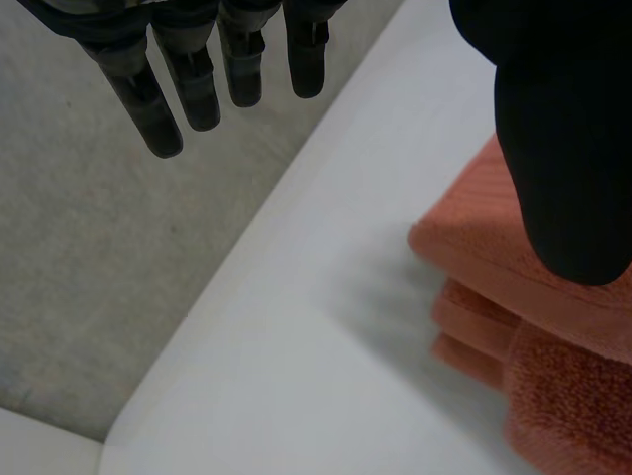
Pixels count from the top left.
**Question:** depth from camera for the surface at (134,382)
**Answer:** 65.7 centimetres

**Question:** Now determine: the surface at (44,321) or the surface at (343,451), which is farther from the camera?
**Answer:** the surface at (44,321)

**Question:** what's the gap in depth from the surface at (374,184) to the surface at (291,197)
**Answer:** 20.2 centimetres

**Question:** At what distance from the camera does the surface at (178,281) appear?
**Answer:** 66.0 centimetres

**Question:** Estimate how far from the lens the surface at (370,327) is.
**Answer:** 25.5 centimetres

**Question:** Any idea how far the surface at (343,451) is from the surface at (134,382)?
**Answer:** 56.3 centimetres

